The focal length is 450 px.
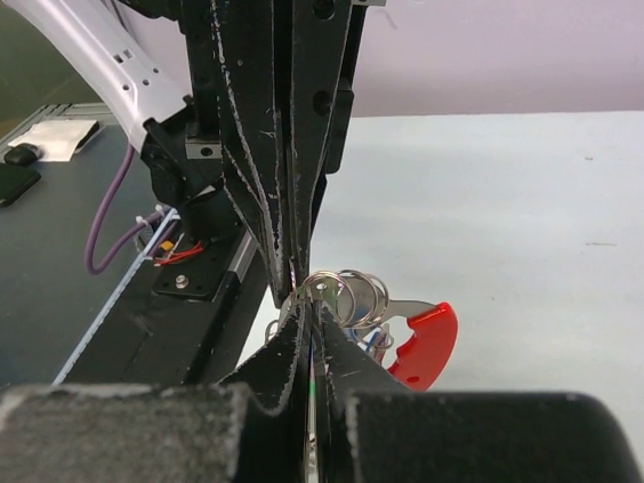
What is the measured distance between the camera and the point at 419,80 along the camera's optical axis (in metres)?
0.657

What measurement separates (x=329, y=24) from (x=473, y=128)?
1.571 ft

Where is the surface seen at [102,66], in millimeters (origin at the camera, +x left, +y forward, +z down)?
(197, 400, -157)

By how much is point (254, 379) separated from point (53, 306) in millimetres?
494

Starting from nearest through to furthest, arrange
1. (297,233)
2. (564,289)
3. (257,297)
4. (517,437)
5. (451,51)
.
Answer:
1. (517,437)
2. (297,233)
3. (564,289)
4. (257,297)
5. (451,51)

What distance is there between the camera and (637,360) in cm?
34.3

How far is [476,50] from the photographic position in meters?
0.611

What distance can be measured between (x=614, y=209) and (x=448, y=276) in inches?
7.56

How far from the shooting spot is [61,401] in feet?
0.109

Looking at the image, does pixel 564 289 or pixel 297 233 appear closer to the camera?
pixel 297 233

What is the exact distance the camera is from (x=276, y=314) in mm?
425

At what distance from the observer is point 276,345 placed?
3.97 inches

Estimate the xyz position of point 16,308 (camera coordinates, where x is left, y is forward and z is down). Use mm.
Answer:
(344, 490, 76)

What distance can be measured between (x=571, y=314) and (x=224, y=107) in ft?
1.112

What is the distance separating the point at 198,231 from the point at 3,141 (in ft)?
1.847

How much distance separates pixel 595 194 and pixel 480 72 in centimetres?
25.0

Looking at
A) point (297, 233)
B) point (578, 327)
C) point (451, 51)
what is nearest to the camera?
point (297, 233)

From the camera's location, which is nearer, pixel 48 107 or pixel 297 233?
pixel 297 233

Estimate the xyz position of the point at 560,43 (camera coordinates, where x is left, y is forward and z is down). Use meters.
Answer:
(-0.306, 0.582, -0.254)

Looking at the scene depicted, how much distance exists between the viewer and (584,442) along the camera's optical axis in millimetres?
31

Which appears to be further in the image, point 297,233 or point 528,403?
point 297,233

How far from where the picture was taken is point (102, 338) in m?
0.433

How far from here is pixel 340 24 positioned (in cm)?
16.7
